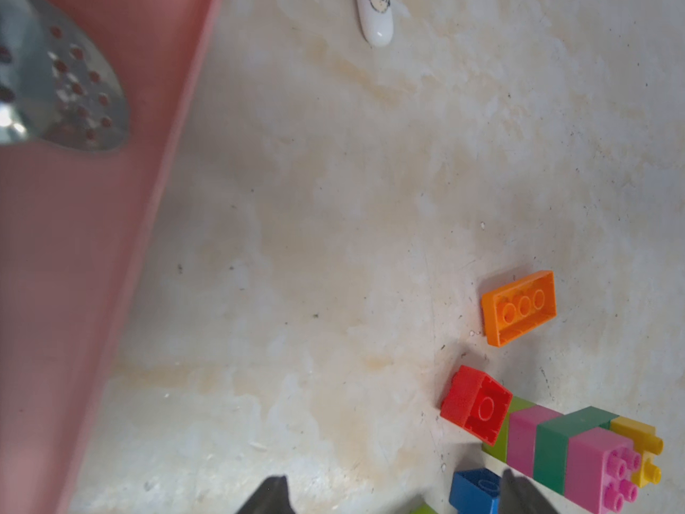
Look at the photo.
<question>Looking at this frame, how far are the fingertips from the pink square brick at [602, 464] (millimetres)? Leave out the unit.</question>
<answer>137</answer>
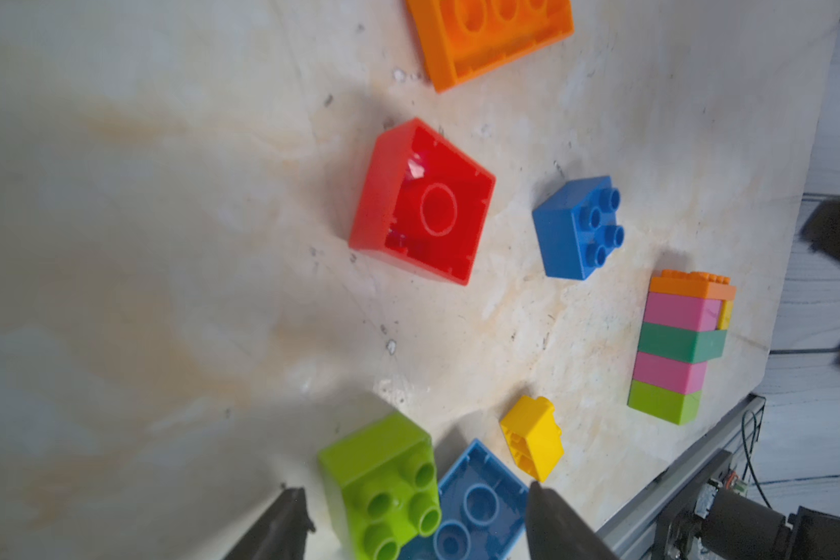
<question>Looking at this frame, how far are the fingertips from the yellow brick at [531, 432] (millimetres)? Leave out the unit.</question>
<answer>74</answer>
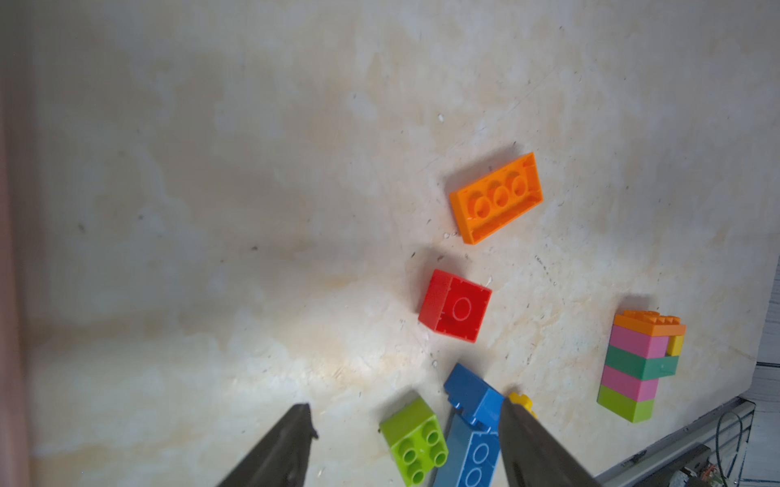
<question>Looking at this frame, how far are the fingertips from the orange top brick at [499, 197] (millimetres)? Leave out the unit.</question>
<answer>132</answer>
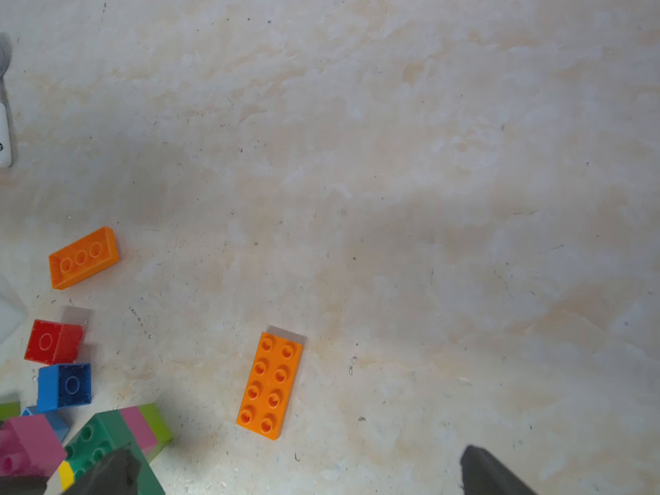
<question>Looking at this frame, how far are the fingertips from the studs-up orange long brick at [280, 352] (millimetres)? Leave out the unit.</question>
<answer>149</answer>
